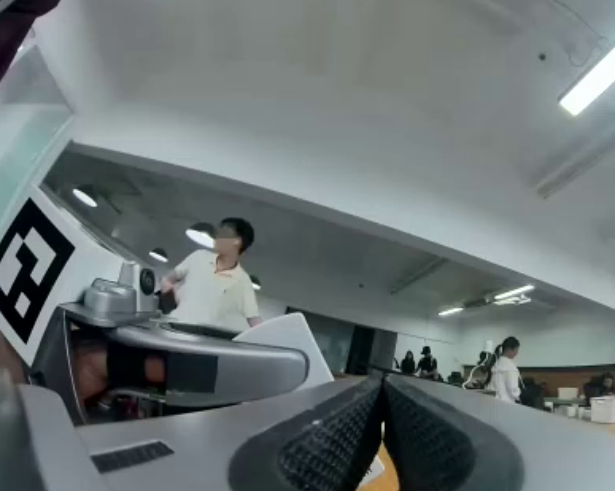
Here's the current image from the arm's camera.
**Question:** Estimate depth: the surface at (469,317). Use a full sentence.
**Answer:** The surface at (469,317) sits 6.31 metres from the camera.

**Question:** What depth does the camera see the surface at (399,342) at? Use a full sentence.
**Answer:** The surface at (399,342) is at a depth of 6.07 metres.

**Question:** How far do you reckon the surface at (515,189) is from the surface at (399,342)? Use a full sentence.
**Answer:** The surface at (515,189) and the surface at (399,342) are 5.18 metres apart.

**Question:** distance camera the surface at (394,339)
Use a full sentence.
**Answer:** Looking through the camera, the surface at (394,339) is about 6.22 metres away.

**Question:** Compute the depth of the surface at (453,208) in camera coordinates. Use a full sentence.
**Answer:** The camera's distance to the surface at (453,208) comes out to 2.12 metres.

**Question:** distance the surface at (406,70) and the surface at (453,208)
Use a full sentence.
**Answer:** Measured in 3D, the distance from the surface at (406,70) to the surface at (453,208) is 1.67 metres.

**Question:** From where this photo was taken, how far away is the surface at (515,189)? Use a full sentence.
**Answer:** The surface at (515,189) sits 2.29 metres from the camera.

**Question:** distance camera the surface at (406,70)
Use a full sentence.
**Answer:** The image puts the surface at (406,70) at a depth of 2.18 metres.

